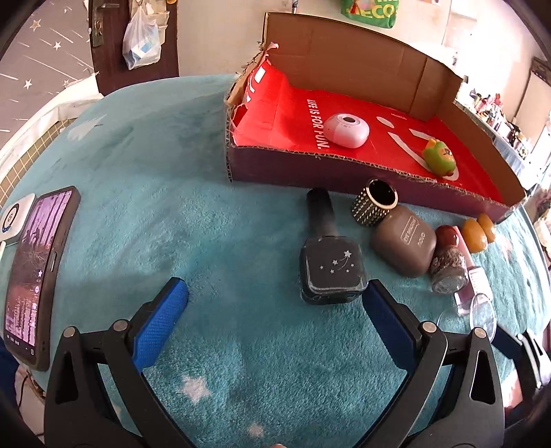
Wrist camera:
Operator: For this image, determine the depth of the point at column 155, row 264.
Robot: Roughly 11.5 cm.
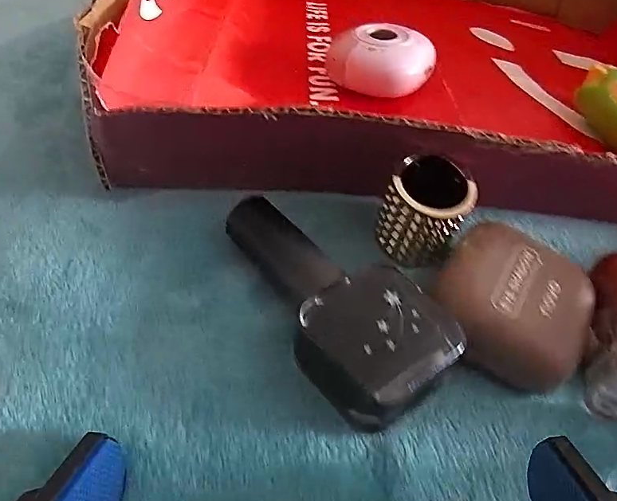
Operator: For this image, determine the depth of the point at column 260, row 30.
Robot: Roughly 25.6 cm.
